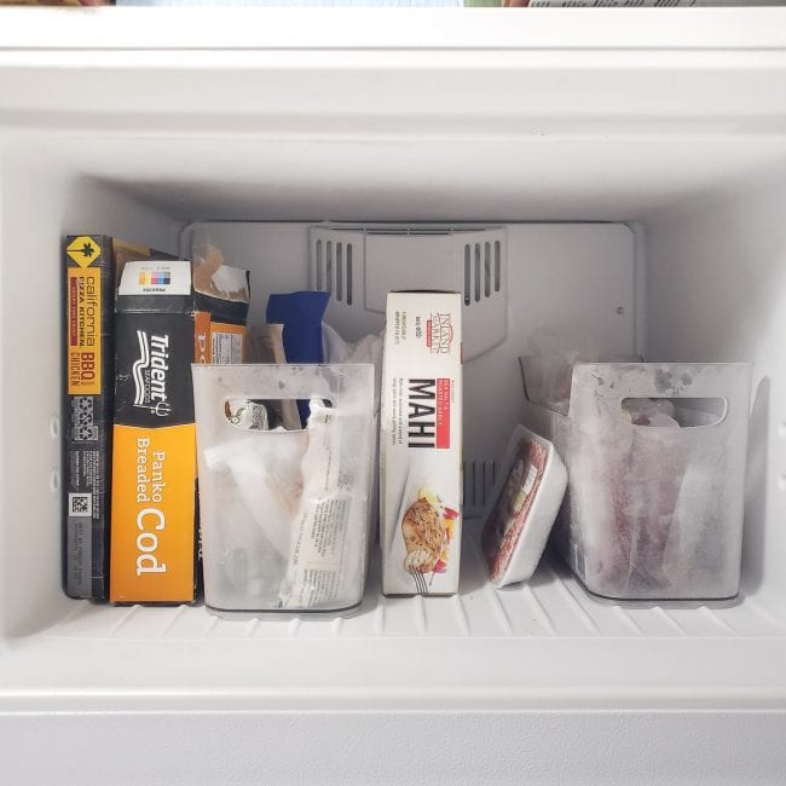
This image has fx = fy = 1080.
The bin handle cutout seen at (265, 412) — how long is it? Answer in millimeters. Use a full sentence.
Based on the photo, the length of the bin handle cutout seen at (265, 412) is estimated at 77 millimeters.

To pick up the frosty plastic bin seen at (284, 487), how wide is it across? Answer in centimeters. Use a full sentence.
A gripper closing on the frosty plastic bin seen at (284, 487) needs an opening of about 11.8 centimeters.

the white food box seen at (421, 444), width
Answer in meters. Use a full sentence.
To fit around the white food box seen at (421, 444), the fingers should spread 0.058 meters.

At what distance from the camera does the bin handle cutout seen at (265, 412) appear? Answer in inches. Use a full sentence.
Measured from the camera, the bin handle cutout seen at (265, 412) is 30.4 inches away.

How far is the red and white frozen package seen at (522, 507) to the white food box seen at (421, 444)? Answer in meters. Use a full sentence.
Taking depth into account, the red and white frozen package seen at (522, 507) and the white food box seen at (421, 444) are 0.093 meters apart.

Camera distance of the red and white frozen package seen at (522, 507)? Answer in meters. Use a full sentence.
The distance between the lens and the red and white frozen package seen at (522, 507) is 0.807 meters.

